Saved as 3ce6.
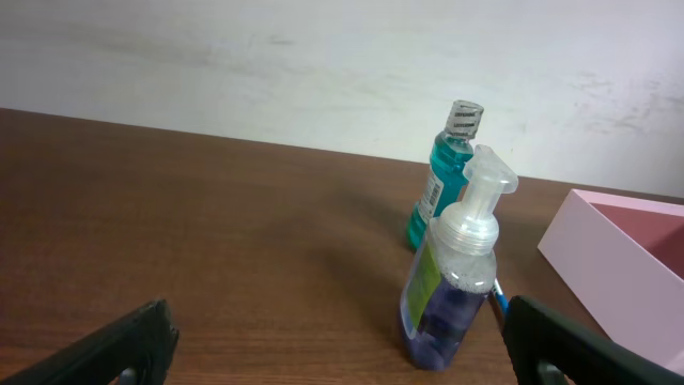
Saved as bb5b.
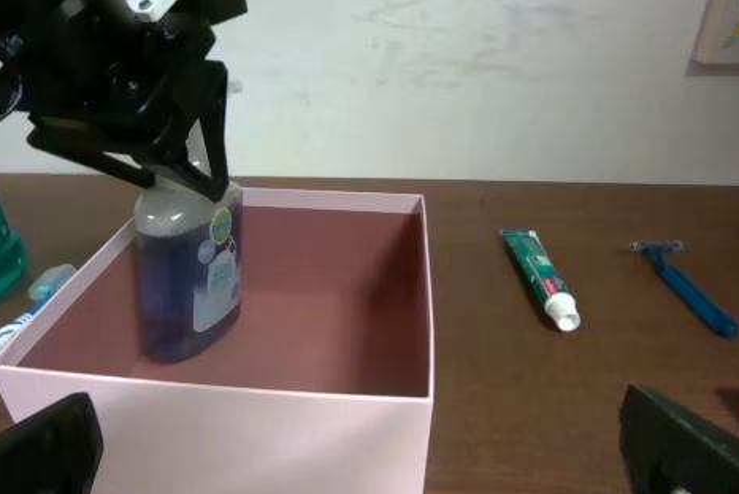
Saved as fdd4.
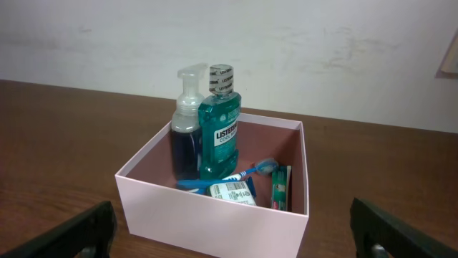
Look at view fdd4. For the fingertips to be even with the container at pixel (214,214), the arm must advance 10 centimeters.
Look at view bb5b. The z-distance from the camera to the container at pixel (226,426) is 22 centimeters.
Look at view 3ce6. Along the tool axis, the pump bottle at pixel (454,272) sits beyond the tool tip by 12 centimeters.
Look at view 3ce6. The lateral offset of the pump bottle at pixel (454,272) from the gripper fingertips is 8 centimeters right.
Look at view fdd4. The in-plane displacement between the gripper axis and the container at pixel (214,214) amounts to 1 centimeter left and 10 centimeters down.
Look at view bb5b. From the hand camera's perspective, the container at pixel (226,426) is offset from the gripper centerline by 10 centimeters down.
